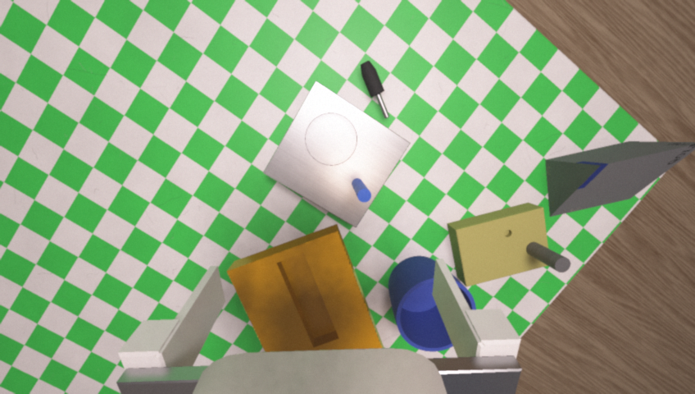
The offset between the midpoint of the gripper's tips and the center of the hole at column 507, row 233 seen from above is 13.5 centimeters.
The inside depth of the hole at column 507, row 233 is 0.4 centimeters.
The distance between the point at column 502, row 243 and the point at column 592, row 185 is 7.1 centimeters.
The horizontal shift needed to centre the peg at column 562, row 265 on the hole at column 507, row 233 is 2.4 centimeters.
